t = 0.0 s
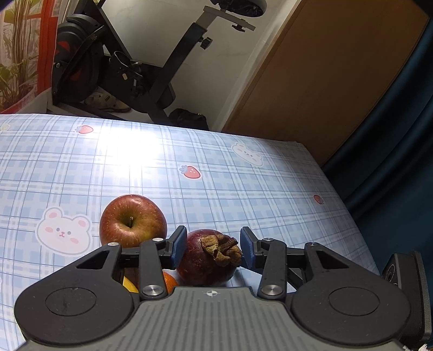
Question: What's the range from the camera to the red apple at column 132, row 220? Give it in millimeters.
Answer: 154 mm.

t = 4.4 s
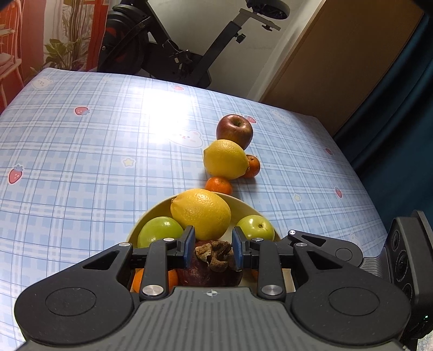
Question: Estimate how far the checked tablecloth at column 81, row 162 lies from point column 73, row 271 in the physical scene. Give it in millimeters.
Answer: 216 mm.

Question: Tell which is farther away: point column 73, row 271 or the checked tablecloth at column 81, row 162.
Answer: The checked tablecloth at column 81, row 162.

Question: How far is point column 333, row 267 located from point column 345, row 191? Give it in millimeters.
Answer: 453 mm.

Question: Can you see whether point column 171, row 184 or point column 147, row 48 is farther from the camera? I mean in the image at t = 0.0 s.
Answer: Point column 147, row 48.

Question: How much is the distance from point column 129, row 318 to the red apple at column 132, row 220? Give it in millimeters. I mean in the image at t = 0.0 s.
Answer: 116 mm.

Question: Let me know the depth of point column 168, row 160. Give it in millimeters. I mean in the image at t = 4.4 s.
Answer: 285 mm.

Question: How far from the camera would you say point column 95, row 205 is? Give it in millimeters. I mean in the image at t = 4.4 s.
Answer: 207 mm.

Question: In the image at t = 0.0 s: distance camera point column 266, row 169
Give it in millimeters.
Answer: 366 mm.

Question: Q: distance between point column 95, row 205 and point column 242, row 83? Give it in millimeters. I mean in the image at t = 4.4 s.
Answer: 1254 mm.

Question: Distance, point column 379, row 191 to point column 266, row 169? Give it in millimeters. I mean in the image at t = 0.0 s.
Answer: 352 mm.

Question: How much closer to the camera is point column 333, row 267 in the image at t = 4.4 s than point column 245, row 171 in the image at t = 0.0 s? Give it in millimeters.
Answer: 265 mm.

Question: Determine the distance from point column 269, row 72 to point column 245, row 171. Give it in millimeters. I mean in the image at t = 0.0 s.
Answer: 256 mm.

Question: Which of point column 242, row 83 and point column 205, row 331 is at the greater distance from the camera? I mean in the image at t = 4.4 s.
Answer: Point column 242, row 83.

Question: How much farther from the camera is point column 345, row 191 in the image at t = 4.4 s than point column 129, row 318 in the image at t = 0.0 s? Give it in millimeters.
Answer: 380 mm.

